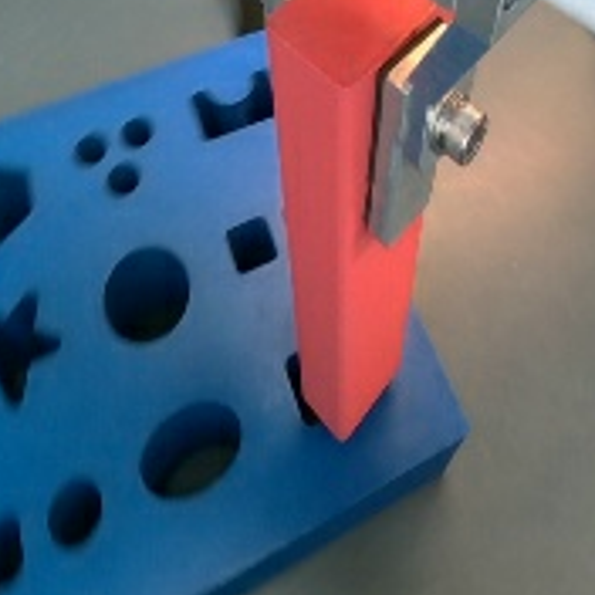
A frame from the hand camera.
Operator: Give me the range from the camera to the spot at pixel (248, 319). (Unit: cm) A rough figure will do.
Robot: Approximately 26 centimetres.
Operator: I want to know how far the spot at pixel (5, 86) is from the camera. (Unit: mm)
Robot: Roughly 387 millimetres.
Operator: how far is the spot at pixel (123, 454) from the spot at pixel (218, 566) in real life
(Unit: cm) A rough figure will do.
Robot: About 6 centimetres.
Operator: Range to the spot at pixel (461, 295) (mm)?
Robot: 325 millimetres from the camera.
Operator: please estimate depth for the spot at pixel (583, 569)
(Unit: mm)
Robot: About 266 millimetres.
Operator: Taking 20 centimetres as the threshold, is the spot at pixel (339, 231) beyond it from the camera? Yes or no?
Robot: no
